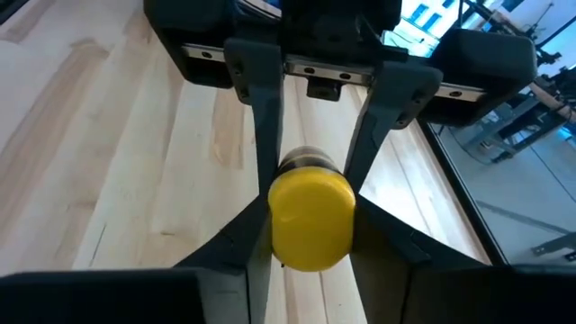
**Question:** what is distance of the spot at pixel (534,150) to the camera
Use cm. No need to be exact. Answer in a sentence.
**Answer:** From where the picture was taken, the spot at pixel (534,150) is about 391 cm away.

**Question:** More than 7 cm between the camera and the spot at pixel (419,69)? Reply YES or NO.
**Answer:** YES

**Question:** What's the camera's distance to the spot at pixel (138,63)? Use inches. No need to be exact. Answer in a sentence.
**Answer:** The camera sees the spot at pixel (138,63) at a depth of 15 in.

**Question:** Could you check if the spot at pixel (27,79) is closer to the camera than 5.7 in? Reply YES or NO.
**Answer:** NO

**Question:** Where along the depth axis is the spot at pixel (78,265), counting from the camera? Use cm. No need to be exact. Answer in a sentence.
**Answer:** The camera is separated from the spot at pixel (78,265) by 22 cm.

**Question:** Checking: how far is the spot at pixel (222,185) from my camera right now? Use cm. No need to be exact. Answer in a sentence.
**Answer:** Measured from the camera, the spot at pixel (222,185) is 32 cm away.

